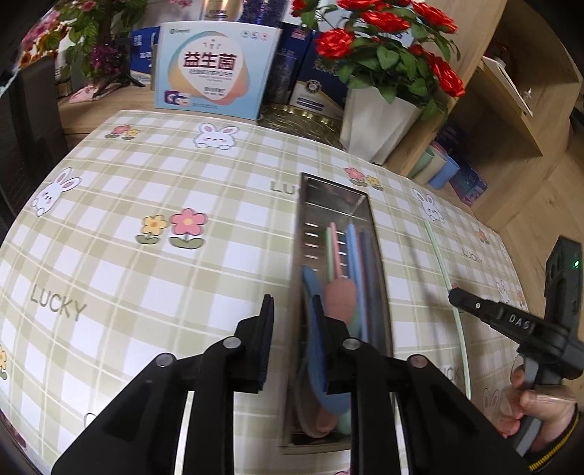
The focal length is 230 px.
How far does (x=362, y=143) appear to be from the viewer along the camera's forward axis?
44.3 centimetres

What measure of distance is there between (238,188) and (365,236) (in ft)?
0.56

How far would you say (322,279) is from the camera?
23.5cm

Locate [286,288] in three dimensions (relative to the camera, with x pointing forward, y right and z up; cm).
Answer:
(21.7, -0.4, -4.5)

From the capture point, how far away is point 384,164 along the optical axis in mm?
499

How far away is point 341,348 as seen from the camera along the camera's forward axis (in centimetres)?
7.4

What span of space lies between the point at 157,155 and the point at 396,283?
382mm

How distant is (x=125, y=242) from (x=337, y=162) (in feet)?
1.21

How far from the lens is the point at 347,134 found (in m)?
0.46

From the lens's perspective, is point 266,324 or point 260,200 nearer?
point 266,324

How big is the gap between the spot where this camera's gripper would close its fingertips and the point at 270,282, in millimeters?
88

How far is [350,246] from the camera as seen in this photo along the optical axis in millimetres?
268

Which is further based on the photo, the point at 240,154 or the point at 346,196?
the point at 240,154

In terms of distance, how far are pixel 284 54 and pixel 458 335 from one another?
0.70 metres

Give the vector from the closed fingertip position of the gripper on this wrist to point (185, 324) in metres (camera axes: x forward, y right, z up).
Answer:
(0.038, -0.089, -0.035)

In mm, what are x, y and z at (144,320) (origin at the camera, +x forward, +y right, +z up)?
(157, -126, -67)

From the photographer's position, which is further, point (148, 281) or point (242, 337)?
point (148, 281)

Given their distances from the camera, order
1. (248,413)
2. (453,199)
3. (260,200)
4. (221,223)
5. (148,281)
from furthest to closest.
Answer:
(453,199)
(260,200)
(221,223)
(148,281)
(248,413)

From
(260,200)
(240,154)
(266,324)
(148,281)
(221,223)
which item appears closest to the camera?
(266,324)

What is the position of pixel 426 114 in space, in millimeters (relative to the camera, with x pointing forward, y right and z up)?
(287, 232, 220)

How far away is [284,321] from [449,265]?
0.32m

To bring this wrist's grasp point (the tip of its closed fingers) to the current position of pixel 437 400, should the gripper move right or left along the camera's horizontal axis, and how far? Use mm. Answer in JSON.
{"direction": "right", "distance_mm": 45}

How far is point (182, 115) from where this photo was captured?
364mm

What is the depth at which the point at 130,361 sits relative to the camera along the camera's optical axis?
13.1 centimetres

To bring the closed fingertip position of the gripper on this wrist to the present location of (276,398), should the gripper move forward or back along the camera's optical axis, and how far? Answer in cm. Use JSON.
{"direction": "forward", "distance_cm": 2.3}

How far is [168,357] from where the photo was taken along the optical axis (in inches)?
2.67

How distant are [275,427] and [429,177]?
0.65 metres
